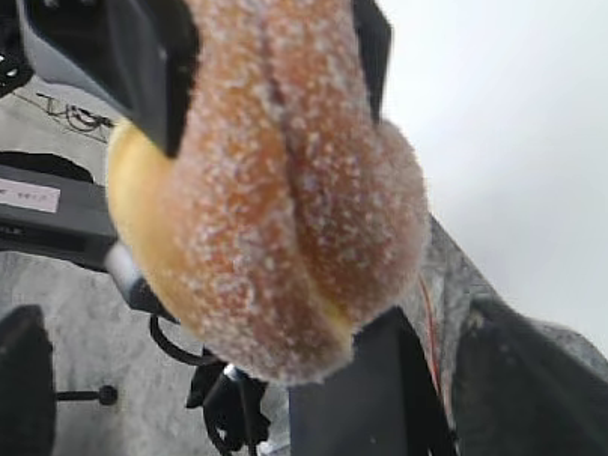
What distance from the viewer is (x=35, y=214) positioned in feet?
1.341

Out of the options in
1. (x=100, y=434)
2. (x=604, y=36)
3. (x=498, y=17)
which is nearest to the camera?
(x=604, y=36)

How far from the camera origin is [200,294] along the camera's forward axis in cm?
10.7

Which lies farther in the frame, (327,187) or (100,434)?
(100,434)

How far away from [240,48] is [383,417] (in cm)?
47.5

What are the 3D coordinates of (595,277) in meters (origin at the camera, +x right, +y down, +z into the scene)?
(0.182, 0.030, 0.483)

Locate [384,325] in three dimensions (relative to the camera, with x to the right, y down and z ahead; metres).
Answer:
(0.060, 0.073, 0.571)

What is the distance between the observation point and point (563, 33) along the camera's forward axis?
22.33 inches

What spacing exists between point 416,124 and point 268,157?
0.578 meters

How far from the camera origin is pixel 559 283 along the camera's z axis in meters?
0.502

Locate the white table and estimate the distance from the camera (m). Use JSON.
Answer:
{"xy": [584, 106], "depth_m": 0.532}

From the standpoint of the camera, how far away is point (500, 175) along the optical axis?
56.9 centimetres

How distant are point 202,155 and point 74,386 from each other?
2444 millimetres

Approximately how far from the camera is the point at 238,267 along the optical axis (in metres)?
0.102

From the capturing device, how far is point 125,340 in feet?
7.250

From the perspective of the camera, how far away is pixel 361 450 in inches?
21.75

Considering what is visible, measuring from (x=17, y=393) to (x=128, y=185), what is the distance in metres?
0.034

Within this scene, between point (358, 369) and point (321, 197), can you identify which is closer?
point (321, 197)
